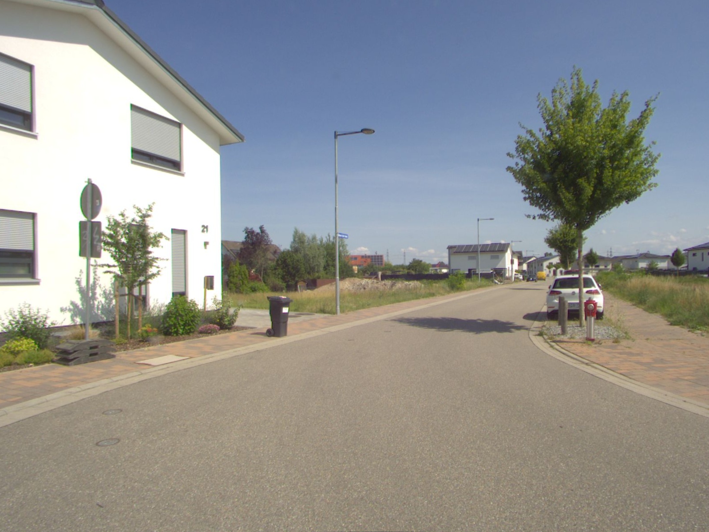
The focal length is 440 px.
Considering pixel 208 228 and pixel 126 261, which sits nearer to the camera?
pixel 126 261

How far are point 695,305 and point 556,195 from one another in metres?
7.02

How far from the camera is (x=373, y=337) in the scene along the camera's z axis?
10.7 meters

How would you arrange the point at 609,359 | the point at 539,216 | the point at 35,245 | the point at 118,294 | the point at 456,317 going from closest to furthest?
the point at 609,359 → the point at 35,245 → the point at 118,294 → the point at 539,216 → the point at 456,317

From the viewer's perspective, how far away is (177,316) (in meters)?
10.6

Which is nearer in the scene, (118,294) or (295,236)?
(118,294)

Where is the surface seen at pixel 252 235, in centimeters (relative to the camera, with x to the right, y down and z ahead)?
(-1340, -388, 5820)

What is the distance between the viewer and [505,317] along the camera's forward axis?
1599 centimetres

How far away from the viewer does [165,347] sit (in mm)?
9029

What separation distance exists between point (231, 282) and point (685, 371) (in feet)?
164

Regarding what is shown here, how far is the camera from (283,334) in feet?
35.0

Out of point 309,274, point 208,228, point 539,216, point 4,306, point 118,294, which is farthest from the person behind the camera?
point 309,274

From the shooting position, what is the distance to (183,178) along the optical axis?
519 inches

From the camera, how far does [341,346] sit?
373 inches

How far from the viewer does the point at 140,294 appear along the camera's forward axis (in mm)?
10177

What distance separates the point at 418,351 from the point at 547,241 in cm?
3365

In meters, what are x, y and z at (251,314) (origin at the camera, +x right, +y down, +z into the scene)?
(-3.62, 1.65, 15.48)

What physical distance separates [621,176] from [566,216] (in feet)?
5.11

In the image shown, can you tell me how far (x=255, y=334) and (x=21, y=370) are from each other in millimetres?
4927

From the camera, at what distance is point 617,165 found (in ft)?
36.0

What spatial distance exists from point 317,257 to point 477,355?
63567mm

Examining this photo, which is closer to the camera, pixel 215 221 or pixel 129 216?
pixel 129 216

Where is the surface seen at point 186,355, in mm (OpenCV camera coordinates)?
(-3121, 1604, 8229)
